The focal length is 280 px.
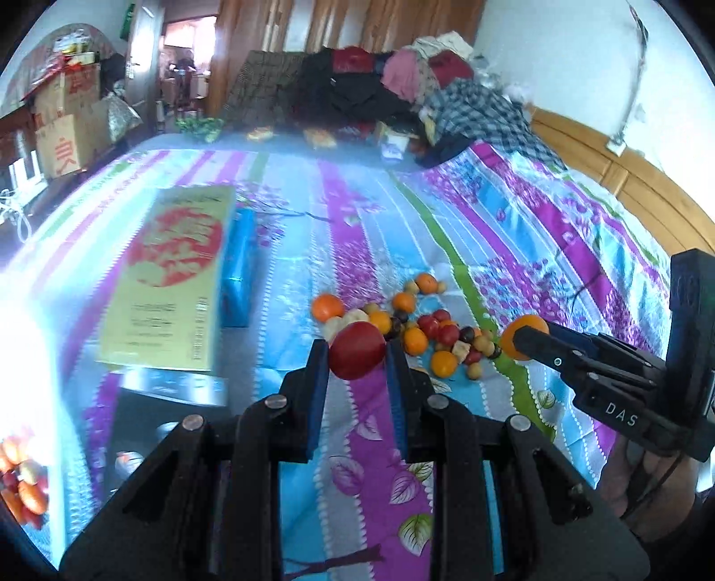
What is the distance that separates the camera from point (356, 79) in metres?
1.194

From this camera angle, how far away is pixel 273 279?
1.355 ft

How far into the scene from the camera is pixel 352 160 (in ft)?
3.133

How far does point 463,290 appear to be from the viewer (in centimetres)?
50.5

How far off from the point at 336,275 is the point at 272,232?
0.160 meters

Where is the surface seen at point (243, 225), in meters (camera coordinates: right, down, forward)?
(-0.154, -0.083, 0.361)

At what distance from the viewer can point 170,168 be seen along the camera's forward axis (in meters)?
0.637

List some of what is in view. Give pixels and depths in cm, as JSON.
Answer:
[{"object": "striped floral bedsheet", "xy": [367, 233], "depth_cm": 58.0}, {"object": "blue box", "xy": [237, 268], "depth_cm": 28.9}, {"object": "red tomato", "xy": [356, 350], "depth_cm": 11.4}]

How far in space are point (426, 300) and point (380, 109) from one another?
51.17 inches

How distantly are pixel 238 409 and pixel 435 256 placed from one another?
477 mm

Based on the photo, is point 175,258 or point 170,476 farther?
point 175,258

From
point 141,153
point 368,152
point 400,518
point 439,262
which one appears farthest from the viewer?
point 368,152

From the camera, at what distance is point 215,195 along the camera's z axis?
12.00 inches

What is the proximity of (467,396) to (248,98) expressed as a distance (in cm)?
195.1

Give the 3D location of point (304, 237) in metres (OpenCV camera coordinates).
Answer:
(-0.092, -0.088, 0.512)

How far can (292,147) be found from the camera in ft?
3.079

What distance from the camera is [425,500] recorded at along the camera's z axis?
21.2cm

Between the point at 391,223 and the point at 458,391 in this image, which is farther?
the point at 391,223
